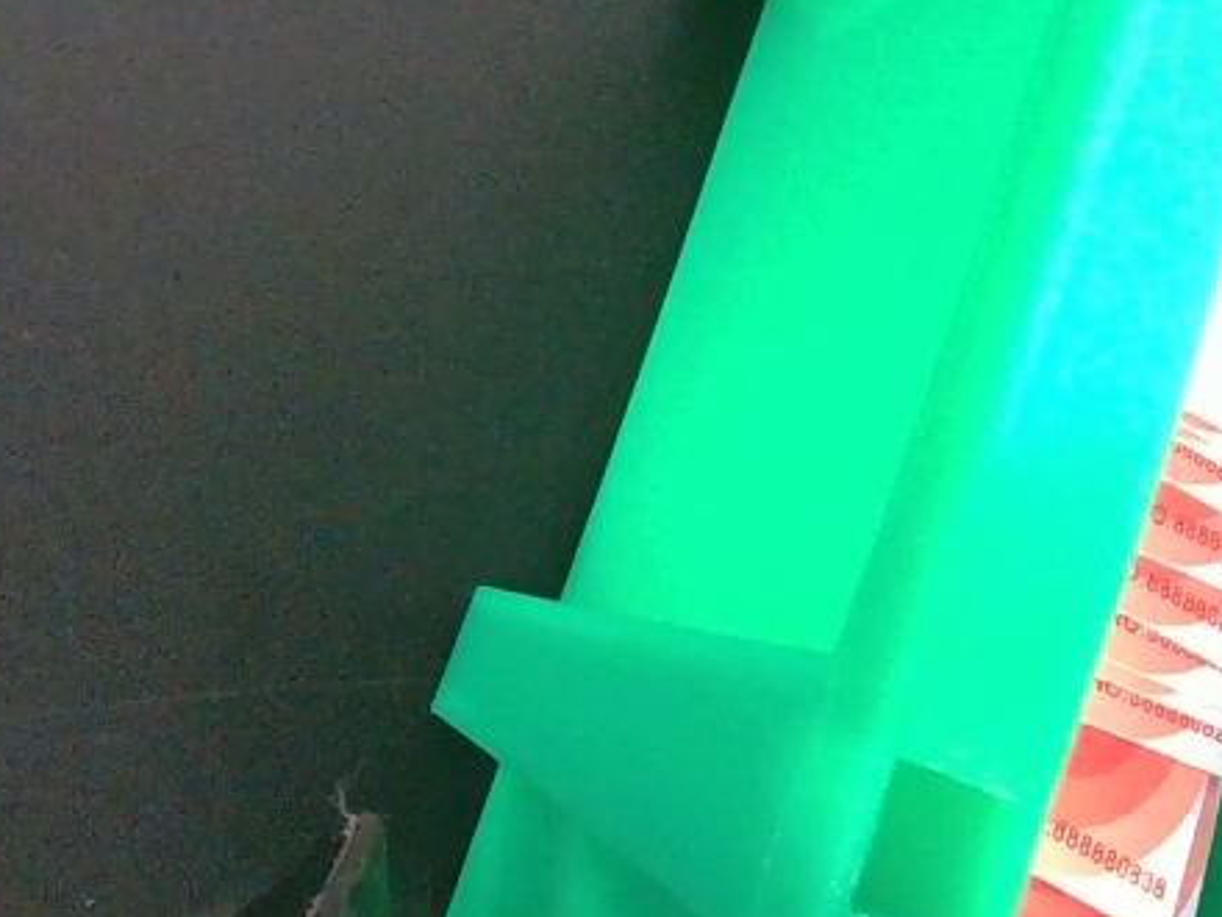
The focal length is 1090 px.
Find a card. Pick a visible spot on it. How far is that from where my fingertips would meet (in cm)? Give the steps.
Where the fingertips would meet: at (548, 888), depth ~ 9.6 cm
Card: at (1115, 837), depth ~ 12.8 cm
Ahead = object depth - fingertip depth = 12.8 - 9.6 = 3.2 cm
Right of the fingertips ~ 6.7 cm
Down from the fingertips ~ 0.5 cm
Total distance = sqrt(ahead**2 + right**2 + down**2) = sqrt(3.2**2 + 6.7**2 + 0.5**2) = 7.4 cm
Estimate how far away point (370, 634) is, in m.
0.117
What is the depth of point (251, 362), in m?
0.114
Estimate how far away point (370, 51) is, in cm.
11.8
